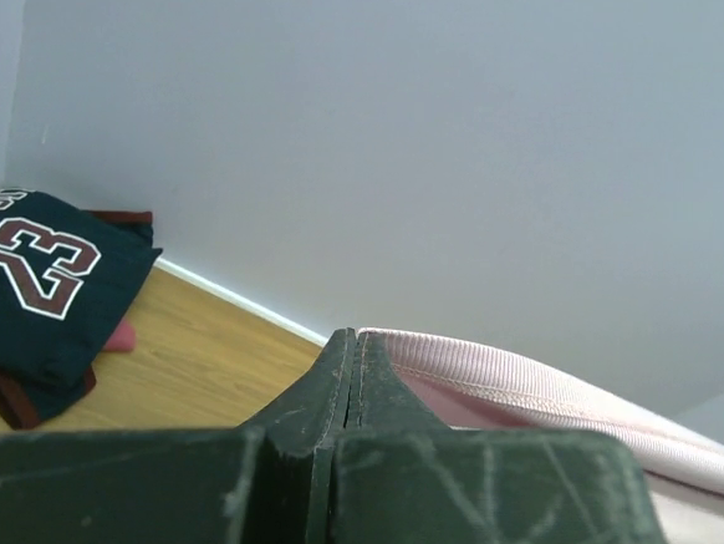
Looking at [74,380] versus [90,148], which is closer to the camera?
[74,380]

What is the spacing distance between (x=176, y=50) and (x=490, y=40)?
0.361 metres

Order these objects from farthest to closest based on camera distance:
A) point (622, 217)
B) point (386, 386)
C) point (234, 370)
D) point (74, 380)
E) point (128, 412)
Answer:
point (234, 370), point (622, 217), point (128, 412), point (74, 380), point (386, 386)

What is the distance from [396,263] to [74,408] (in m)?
0.459

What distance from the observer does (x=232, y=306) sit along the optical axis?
2.627ft

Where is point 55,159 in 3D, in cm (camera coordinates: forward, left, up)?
(69.3, 42.8, 15.6)

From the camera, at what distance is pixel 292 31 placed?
21.74 inches

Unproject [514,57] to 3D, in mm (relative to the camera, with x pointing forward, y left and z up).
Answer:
(545, -171, 240)

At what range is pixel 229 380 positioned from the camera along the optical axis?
0.707 m

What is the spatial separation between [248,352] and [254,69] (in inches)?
16.03

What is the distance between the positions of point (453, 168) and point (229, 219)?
331 millimetres

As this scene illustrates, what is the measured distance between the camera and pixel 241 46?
0.567m

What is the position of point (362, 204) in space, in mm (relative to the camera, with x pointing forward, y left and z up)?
(684, -1, 93)

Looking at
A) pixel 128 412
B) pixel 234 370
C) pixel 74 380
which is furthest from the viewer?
pixel 234 370

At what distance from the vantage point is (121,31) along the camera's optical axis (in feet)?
1.871

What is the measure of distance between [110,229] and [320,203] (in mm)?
290

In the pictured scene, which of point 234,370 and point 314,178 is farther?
point 234,370

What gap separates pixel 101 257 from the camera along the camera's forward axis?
638 mm

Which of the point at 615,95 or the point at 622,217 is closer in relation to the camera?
the point at 615,95

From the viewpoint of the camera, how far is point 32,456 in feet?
0.109

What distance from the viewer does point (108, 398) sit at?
59.6 centimetres

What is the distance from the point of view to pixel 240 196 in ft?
2.286

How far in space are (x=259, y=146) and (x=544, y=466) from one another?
2.146ft
